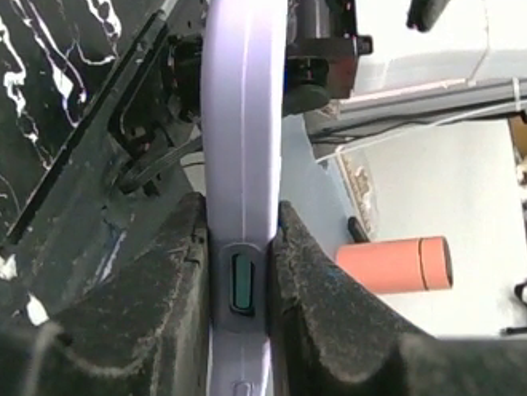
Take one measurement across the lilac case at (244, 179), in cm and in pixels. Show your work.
True span ≈ 1.1 cm
Edges: (206, 177), (278, 181)
Apparent span = √((278 - 206)² + (181 - 177)²) = 72 px
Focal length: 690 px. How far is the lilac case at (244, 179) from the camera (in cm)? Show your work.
Depth = focal length × true span / apparent span = 690 × 1.1 / 72 = 10.5 cm
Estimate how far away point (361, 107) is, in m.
0.783
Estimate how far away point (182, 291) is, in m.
0.090
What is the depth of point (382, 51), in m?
0.450
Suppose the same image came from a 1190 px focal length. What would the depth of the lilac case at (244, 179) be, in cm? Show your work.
Depth = focal length × true span / apparent span = 1190 × 1.1 / 72 = 18.2 cm
